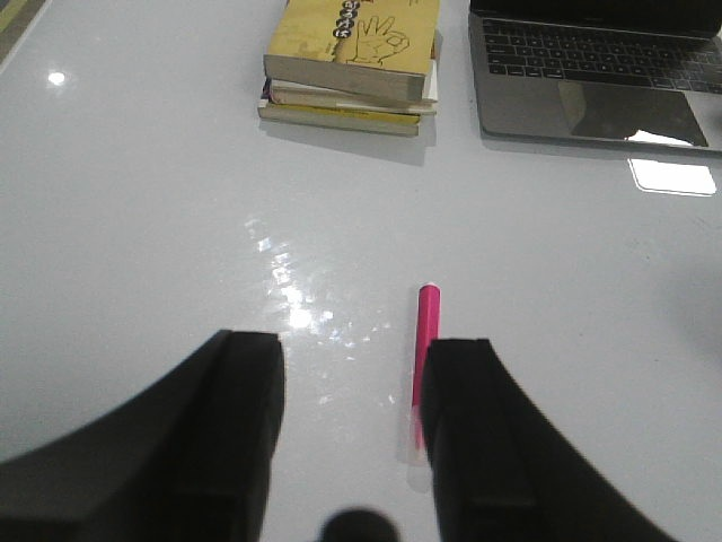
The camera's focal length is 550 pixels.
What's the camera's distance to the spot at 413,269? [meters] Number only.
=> 0.439
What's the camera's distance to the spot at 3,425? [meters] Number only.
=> 0.345
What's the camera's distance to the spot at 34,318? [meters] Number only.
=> 0.390
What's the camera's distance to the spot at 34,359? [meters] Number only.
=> 0.371
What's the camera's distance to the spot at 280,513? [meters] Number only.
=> 0.326
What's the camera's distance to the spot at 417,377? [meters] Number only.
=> 0.380
